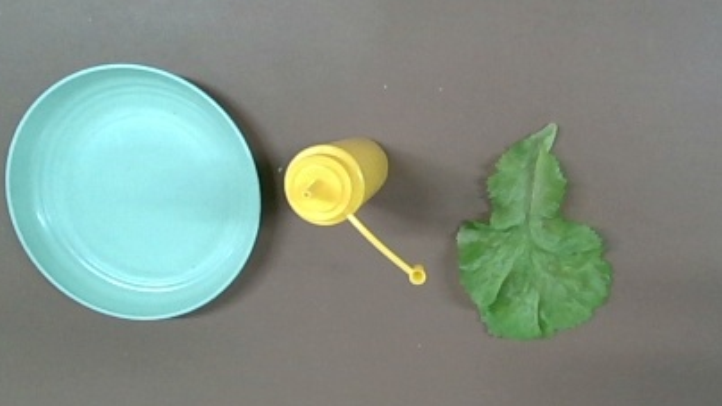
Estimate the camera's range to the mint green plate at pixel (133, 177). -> 54.6 centimeters.
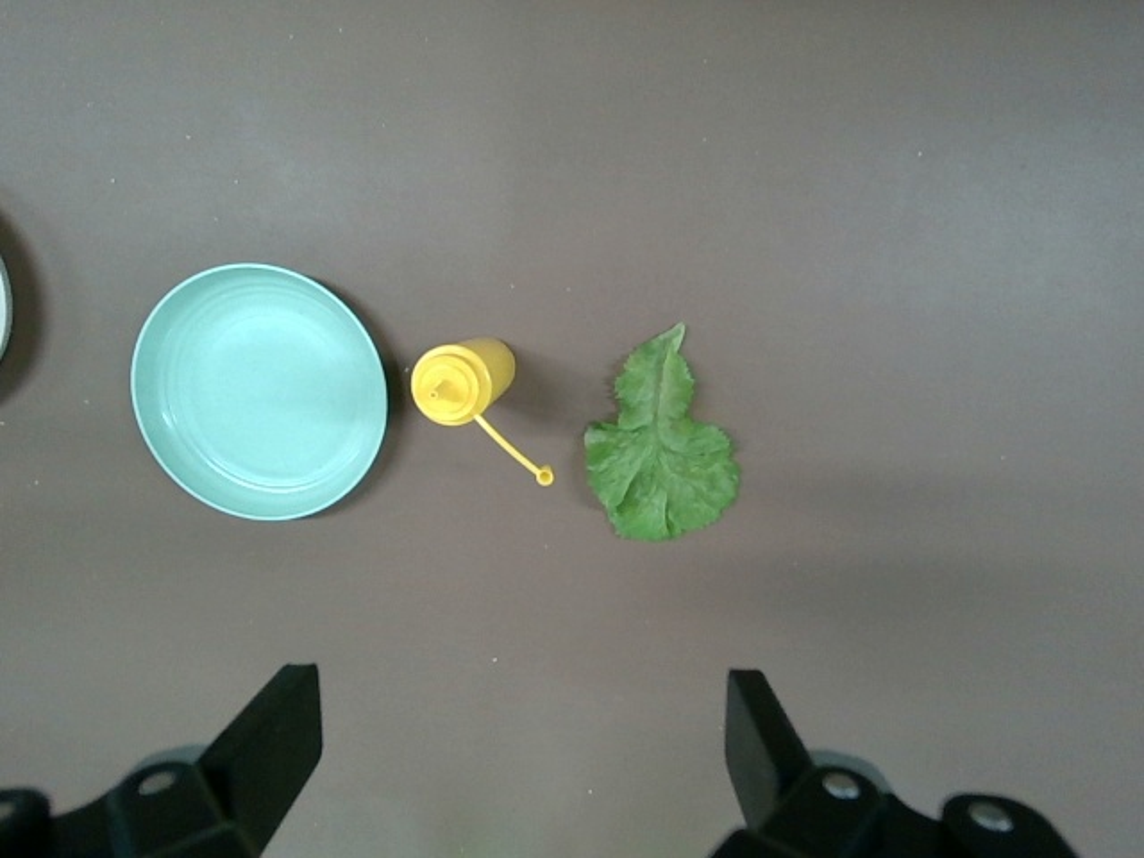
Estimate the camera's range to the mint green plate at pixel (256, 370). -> 54.3 centimeters.
